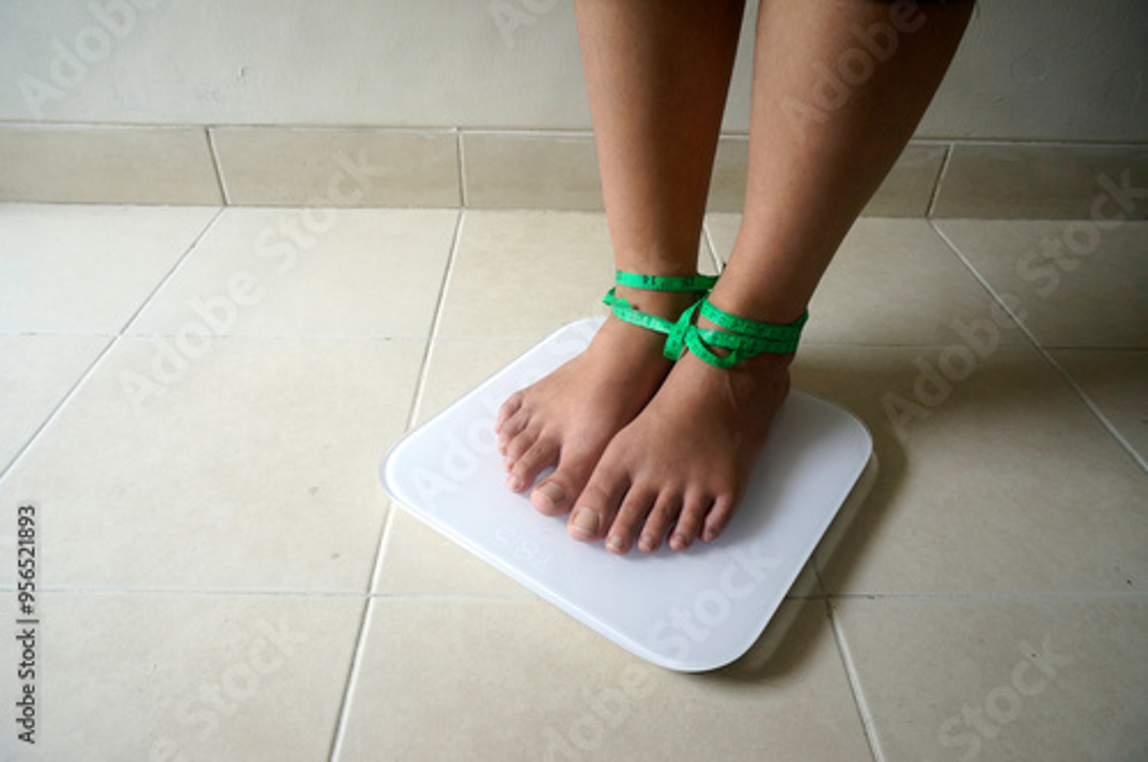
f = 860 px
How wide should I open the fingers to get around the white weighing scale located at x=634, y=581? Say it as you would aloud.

Two hundred ninety-eight millimetres.

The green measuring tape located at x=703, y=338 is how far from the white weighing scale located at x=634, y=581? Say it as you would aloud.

One hundred eighty-seven millimetres.

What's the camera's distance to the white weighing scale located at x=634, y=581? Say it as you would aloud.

Five hundred seventy-one millimetres.

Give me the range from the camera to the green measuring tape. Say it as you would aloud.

Six hundred thirty-eight millimetres.

